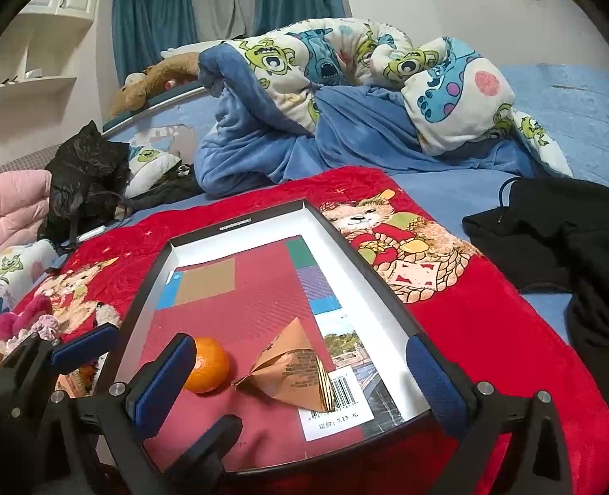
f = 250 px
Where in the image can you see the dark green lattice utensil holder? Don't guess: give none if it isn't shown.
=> none
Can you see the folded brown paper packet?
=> yes
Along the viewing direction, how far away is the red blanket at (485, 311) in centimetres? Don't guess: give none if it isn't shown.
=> 15 cm
